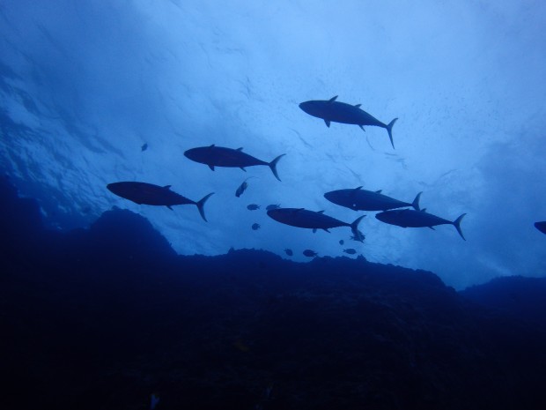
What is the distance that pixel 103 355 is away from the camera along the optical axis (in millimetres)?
7715

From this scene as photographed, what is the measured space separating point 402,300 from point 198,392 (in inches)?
233

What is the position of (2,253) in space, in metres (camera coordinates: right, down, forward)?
(-12.08, 2.16, 12.52)

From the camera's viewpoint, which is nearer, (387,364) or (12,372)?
(387,364)

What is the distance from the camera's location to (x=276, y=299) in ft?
25.1

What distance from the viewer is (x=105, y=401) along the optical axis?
15.3 feet

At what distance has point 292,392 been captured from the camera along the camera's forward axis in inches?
164

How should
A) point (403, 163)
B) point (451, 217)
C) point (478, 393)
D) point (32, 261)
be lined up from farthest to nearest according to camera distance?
point (451, 217)
point (403, 163)
point (32, 261)
point (478, 393)

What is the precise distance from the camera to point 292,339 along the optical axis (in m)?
5.92

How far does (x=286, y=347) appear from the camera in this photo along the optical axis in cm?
573

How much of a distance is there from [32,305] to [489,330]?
15374 millimetres

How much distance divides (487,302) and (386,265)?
1087 cm

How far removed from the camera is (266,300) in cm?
862

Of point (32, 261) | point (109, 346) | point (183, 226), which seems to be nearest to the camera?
point (109, 346)

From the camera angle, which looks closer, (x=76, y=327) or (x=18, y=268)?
(x=76, y=327)

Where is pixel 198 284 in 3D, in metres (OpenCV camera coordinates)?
(-3.16, 3.37, 11.92)

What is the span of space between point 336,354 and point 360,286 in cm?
572

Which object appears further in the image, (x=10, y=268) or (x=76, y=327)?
(x=10, y=268)

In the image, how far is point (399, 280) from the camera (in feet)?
39.1

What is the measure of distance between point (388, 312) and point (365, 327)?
0.87 meters

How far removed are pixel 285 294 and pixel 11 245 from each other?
1593cm

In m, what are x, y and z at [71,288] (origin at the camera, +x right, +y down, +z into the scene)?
(-7.98, 3.32, 11.12)

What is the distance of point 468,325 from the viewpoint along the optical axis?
28.4ft
